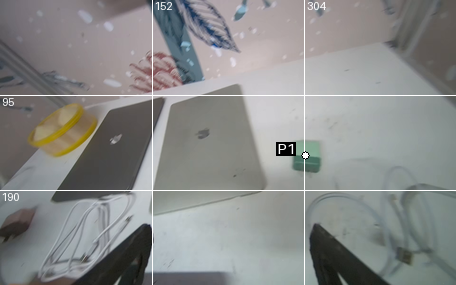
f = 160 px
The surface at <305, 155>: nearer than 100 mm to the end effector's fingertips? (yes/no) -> No.
